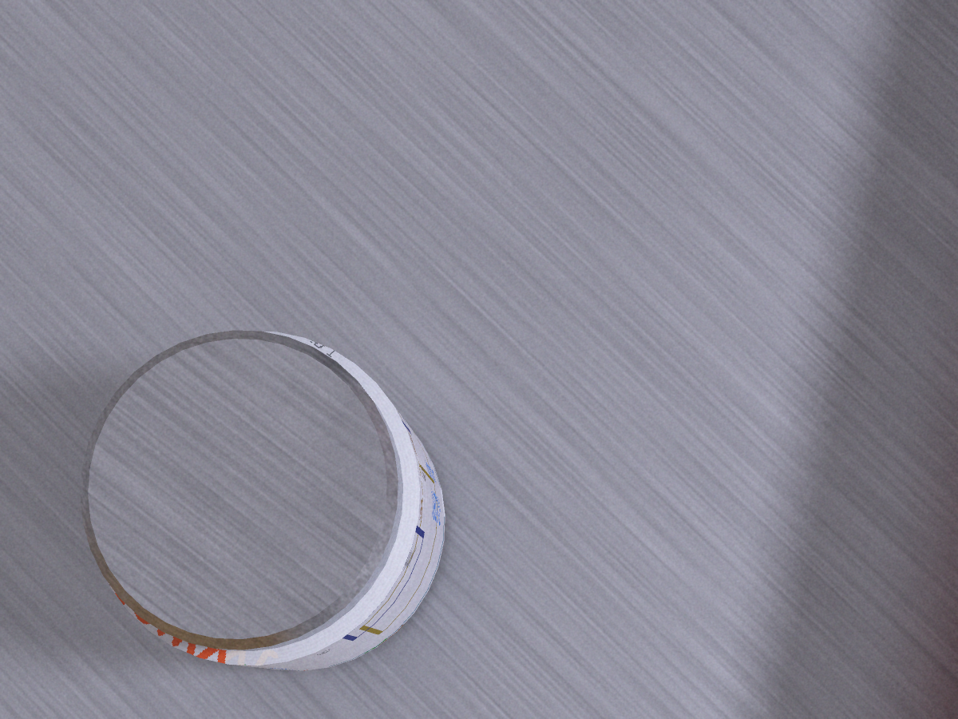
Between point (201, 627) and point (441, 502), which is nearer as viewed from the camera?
point (201, 627)

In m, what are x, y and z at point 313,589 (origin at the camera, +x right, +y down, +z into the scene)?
(-0.032, 0.044, 0.459)

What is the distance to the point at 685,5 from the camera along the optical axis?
22.46 inches

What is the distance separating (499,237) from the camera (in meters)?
0.565

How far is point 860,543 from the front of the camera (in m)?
0.550

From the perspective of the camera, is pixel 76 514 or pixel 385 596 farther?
pixel 76 514

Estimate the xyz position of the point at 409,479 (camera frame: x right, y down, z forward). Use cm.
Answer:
(-1.4, 2.4, 47.9)

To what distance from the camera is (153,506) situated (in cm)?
46.3

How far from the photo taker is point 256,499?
0.462 metres

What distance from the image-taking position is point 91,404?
1.854 ft

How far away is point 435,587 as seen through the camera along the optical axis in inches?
21.81

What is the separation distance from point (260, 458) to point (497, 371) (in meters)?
0.109

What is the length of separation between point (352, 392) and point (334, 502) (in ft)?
0.071

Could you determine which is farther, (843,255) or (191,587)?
(843,255)

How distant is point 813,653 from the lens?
0.547 metres
